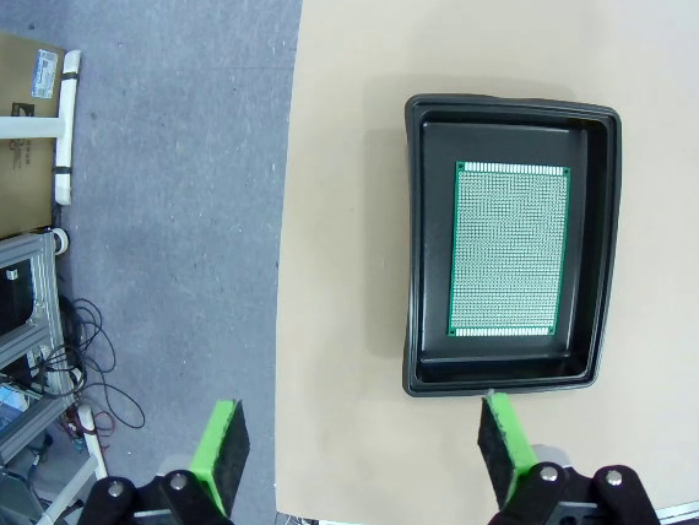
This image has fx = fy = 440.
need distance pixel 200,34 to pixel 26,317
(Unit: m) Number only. 0.993
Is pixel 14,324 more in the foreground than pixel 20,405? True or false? true
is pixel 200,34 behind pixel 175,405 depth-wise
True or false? false
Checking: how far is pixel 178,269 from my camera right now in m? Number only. 1.251
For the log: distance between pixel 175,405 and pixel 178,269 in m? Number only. 0.484
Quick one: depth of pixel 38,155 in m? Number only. 1.086
